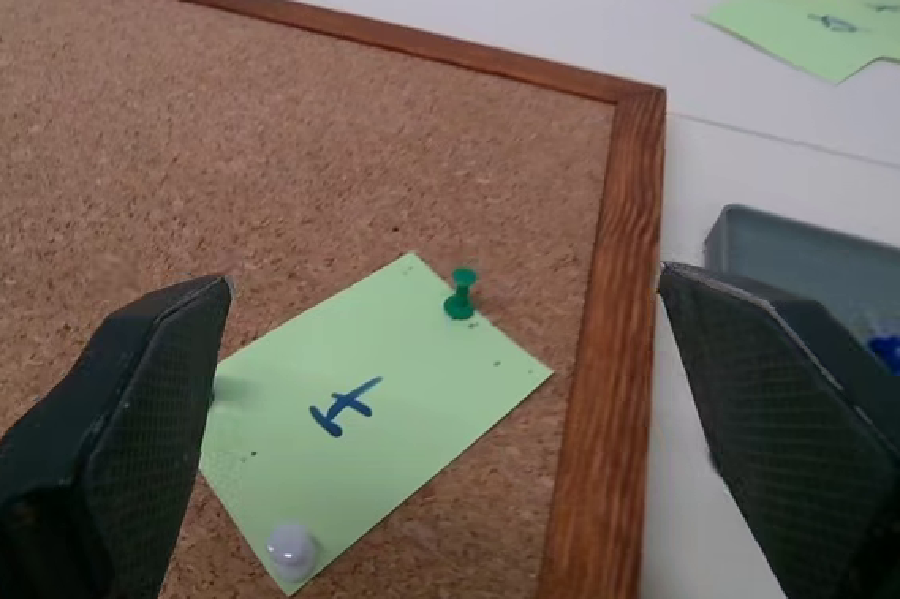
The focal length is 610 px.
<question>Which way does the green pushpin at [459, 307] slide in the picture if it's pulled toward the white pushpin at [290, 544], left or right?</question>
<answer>left</answer>
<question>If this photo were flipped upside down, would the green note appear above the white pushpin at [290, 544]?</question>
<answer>no</answer>
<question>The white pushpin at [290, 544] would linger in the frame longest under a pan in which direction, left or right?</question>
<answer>left</answer>
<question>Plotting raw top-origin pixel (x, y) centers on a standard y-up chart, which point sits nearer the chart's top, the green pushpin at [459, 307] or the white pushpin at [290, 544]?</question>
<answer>the white pushpin</answer>
